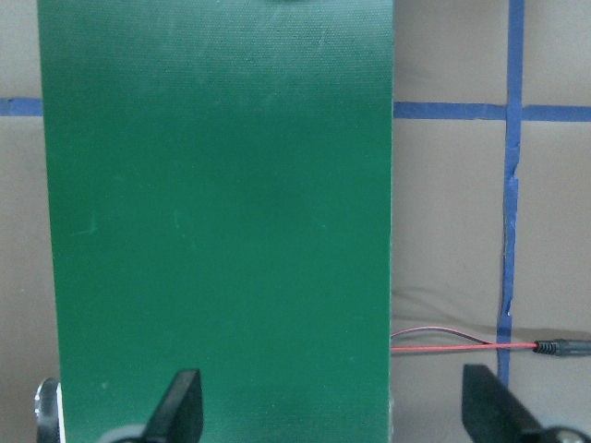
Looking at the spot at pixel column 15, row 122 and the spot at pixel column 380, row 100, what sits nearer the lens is the spot at pixel column 380, row 100.
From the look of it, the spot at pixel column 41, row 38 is 17.3 centimetres from the camera.
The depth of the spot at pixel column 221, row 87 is 18.3 centimetres.
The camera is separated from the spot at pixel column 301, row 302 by 19.5 centimetres.
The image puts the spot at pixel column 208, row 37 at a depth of 18.1 centimetres.
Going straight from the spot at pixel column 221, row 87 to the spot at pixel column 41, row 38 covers 7.4 centimetres.
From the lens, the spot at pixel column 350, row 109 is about 18.8 centimetres away.
